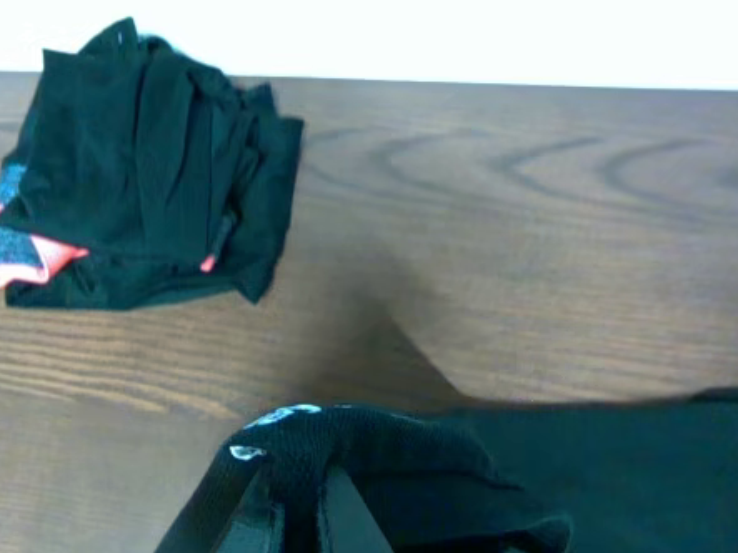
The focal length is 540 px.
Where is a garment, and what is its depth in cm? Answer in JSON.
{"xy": [154, 155], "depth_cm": 39.4}
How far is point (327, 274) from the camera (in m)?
0.46
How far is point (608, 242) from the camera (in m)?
0.45
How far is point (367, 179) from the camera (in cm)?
49.9
